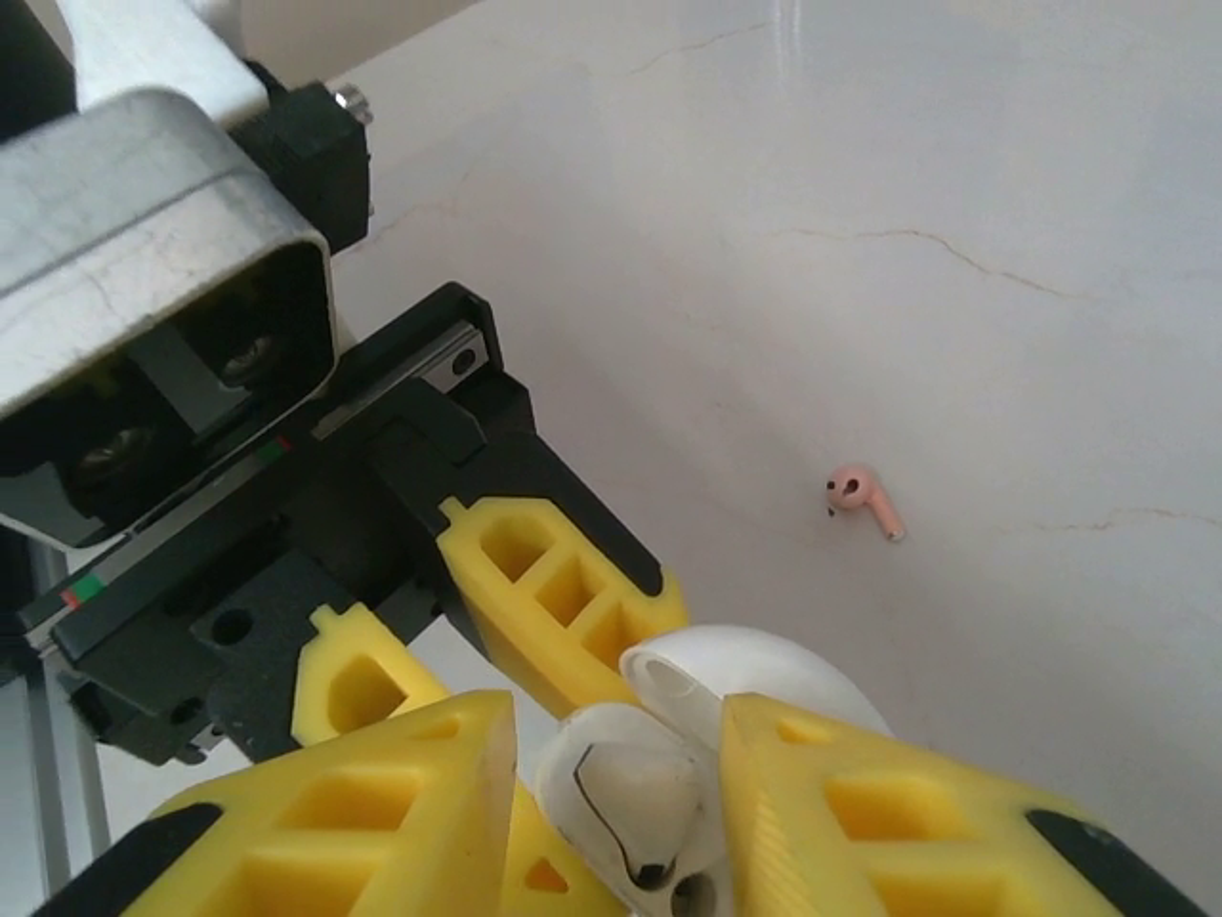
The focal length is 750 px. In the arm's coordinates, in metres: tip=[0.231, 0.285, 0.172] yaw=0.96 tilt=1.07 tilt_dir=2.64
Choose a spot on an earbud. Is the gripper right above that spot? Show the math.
Earbud: pixel (854, 488)
Where the gripper would land: (630, 746)
Gap right in the image: about 0.058 m
Gap up in the image: about 0.115 m
Image right, in the arm's axes = (cos(yaw), sin(yaw)) = (cos(0.96), sin(0.96)) = (0.574, 0.819)
Image up, in the arm's axes = (-sin(yaw), cos(yaw)) = (-0.819, 0.574)
Move = gap right * image right + gap up * image up = 0.058 * (0.574, 0.819) + 0.115 * (-0.819, 0.574) = (-0.061, 0.114) m
Goal = tip + move = (0.231, 0.285) + (-0.061, 0.114) = (0.170, 0.399) m
Length of the move = sqrt((-0.061)^2 + 0.114^2) = 0.129 m
Lined up (within 0.02 m)? 0.129 >= 0.02, so no
